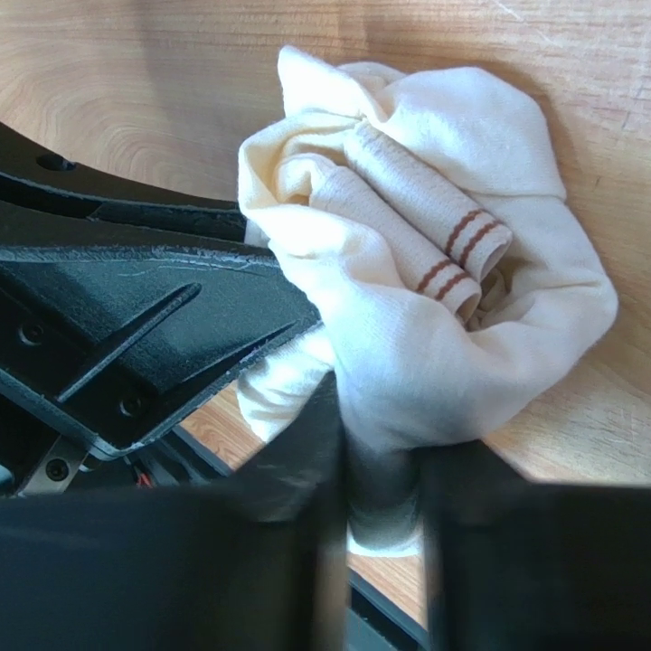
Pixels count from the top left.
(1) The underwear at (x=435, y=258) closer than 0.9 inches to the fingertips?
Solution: No.
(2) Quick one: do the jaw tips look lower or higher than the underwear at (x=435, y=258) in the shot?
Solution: Lower.
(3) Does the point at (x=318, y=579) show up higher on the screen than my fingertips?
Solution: No.
